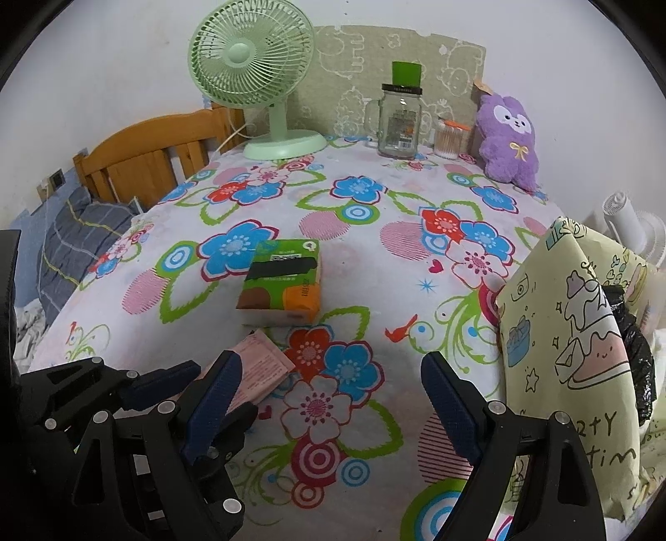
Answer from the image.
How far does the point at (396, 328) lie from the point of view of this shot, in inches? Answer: around 6.9 inches
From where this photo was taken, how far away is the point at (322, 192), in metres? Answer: around 0.315 metres
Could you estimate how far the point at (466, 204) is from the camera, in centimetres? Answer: around 30.1 centimetres
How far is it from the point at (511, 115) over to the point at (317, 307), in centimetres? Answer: around 52.5 centimetres
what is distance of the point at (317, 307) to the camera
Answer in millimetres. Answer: around 171 millimetres
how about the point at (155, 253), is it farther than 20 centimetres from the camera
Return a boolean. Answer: true
